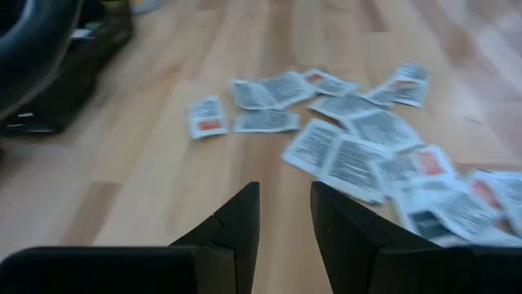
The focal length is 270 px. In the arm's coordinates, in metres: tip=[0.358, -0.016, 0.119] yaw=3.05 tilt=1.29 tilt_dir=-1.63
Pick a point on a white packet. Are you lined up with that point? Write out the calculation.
White packet: pixel (207, 123)
Going straight down, the gripper lands at: (292, 288)
Offset right in the picture ≈ -0.068 m
Offset up in the picture ≈ 0.144 m
Picture right, in the arm's axes = (cos(yaw), sin(yaw)) = (cos(3.05), sin(3.05)) = (-0.996, 0.091)
Picture up, in the arm's axes = (-sin(yaw), cos(yaw)) = (-0.091, -0.996)
Move = offset right * picture right + offset up * picture up = -0.068 * (-0.996, 0.091) + 0.144 * (-0.091, -0.996) = (0.055, -0.150) m
Target = tip + move = (0.358, -0.016) + (0.055, -0.150) = (0.413, -0.166) m
Distance to move = sqrt(0.055^2 + (-0.150)^2) = 0.160 m
Lined up (within 0.02 m)? 0.160 >= 0.02, so no
